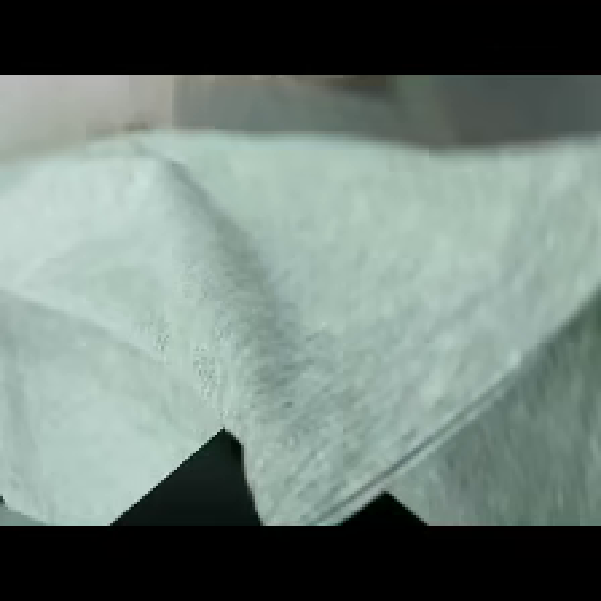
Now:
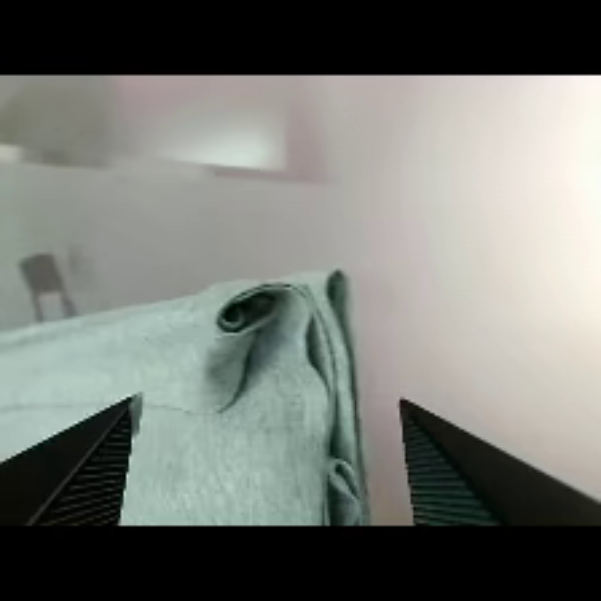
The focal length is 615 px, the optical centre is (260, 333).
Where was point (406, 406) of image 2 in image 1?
on the gripper
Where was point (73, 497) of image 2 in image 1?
on the gripper
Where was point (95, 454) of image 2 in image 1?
on the gripper
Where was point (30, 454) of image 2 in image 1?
on the gripper
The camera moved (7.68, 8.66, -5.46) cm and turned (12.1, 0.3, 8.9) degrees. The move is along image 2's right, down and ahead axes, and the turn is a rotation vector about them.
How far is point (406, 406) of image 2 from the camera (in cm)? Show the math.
Match in image 1: it moves with the camera, so can't triangulate
Estimated depth: about 19.2 cm
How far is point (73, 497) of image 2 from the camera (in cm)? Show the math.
Match in image 1: it moves with the camera, so can't triangulate
Estimated depth: about 14.7 cm
